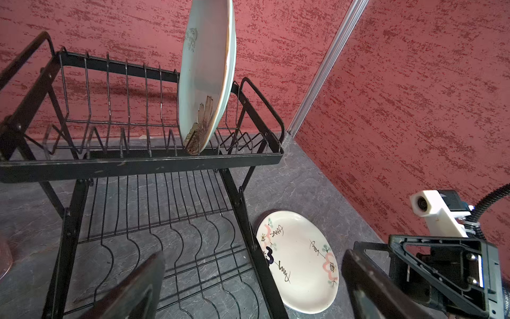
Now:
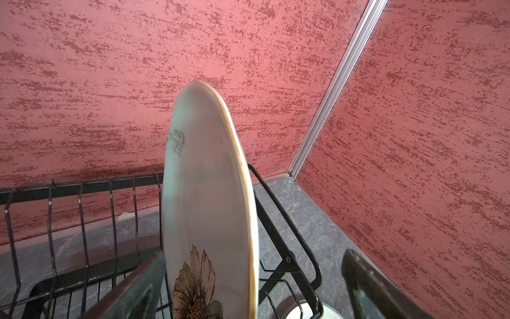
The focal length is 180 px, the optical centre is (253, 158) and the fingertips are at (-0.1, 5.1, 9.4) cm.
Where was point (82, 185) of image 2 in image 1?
[126, 65]
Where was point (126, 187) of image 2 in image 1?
[156, 78]
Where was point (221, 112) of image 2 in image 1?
out of view
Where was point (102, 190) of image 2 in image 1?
[139, 75]
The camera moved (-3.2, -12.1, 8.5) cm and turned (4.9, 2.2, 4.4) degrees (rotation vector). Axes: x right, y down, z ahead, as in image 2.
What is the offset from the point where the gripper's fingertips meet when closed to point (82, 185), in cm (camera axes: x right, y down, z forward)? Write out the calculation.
Same point in image 1: (126, 65)
Lens distortion: small, but non-square pixels can throw off triangulation
Estimated depth ≈ 19.1 cm
Right of the camera ≈ -18.2 cm
Down from the camera ≈ 2.7 cm
Offset = (right, down, depth) - fingertips = (-18.2, 2.7, 19.1) - (-0.1, 5.1, 9.4) = (-18.1, -2.4, 9.7) cm
Would the fingertips close on that exact spot? no
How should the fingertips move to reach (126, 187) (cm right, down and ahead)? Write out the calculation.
Same point in image 1: (156, 78)
Lens distortion: small, but non-square pixels can throw off triangulation
Estimated depth ≈ 21.8 cm
Right of the camera ≈ -15.4 cm
Down from the camera ≈ 3.3 cm
Offset = (right, down, depth) - fingertips = (-15.4, 3.3, 21.8) - (-0.1, 5.1, 9.4) = (-15.3, -1.8, 12.4) cm
Would the fingertips close on that exact spot? no
